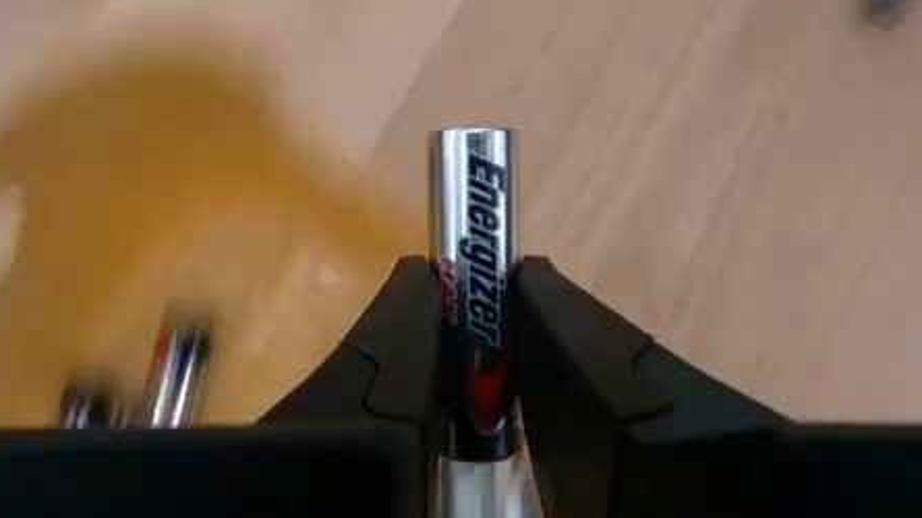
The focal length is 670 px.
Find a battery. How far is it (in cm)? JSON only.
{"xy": [475, 191], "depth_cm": 9.7}
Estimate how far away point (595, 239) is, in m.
0.203
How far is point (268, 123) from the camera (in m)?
0.206
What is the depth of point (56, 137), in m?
0.202
